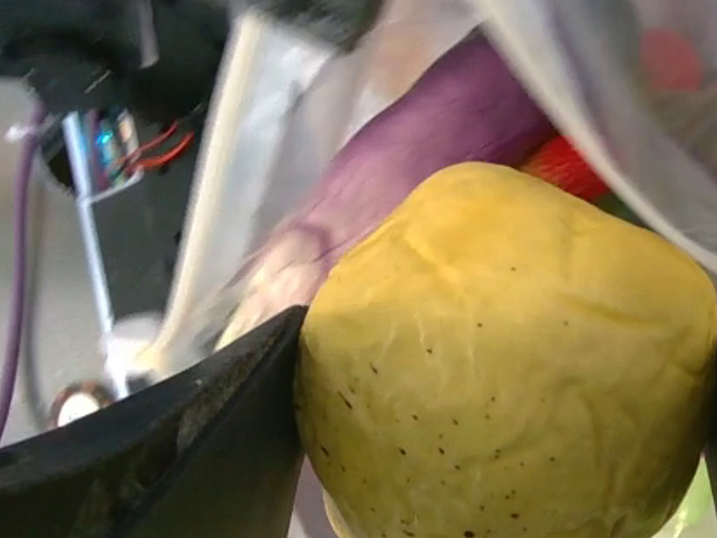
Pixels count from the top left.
> Can you tell how far the point at [698, 426] is from the camera (cm)?
about 11.0 cm
> How far are the point at [698, 426] and the point at [618, 431] from each other (cm)?
about 1.8 cm
> For this image, determine the depth of the point at [238, 431]. I need it in cm.
about 10.9 cm
> How far off is the point at [577, 223] from the point at [445, 446] (cm)?
about 3.8 cm
